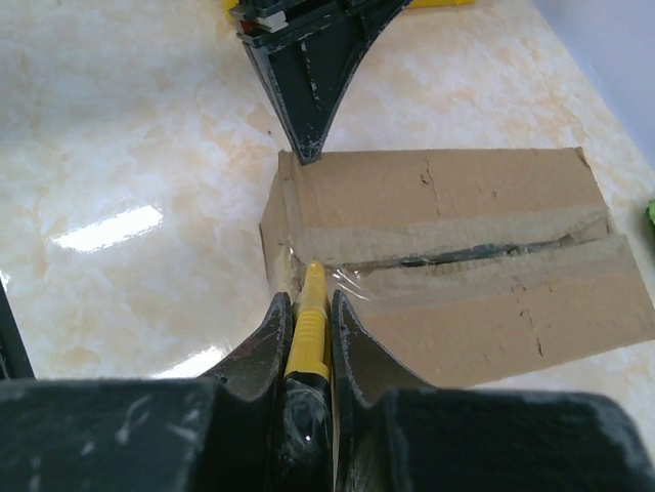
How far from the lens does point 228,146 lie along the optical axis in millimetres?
373

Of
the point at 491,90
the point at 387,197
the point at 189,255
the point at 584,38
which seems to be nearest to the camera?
the point at 387,197

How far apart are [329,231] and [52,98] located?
28.3 cm

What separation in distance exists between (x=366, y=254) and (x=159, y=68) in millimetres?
286

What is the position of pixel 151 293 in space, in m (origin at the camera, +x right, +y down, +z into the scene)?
(-0.138, 0.035, 0.314)

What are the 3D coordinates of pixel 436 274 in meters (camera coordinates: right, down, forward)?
(0.072, 0.016, 0.266)

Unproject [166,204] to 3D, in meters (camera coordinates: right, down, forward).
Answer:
(-0.137, -0.038, 0.340)

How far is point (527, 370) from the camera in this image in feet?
0.855

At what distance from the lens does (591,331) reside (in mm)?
282

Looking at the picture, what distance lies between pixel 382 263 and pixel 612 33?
0.513m

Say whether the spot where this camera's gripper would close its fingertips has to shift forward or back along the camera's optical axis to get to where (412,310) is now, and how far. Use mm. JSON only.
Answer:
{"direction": "forward", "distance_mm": 103}

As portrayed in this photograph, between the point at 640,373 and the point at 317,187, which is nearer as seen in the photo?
the point at 317,187

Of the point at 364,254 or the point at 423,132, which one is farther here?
the point at 423,132

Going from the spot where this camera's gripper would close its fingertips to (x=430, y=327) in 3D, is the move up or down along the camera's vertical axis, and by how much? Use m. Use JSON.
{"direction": "down", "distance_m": 0.029}

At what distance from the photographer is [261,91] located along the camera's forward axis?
0.402m

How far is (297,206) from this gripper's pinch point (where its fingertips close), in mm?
114

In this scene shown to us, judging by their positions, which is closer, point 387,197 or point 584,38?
point 387,197

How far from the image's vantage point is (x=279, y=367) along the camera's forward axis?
8.4cm

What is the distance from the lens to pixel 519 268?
0.285 m

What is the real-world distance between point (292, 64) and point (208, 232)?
172 millimetres

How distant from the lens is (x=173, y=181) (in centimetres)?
34.9

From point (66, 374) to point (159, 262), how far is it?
0.101 meters

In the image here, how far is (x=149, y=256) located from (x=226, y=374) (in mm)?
275

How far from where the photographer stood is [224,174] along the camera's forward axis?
363 mm

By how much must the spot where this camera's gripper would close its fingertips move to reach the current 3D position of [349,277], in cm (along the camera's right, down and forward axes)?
(1.7, -0.3, 9.8)

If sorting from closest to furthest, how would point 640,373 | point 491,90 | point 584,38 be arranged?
1. point 640,373
2. point 491,90
3. point 584,38

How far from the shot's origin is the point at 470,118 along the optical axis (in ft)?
1.529
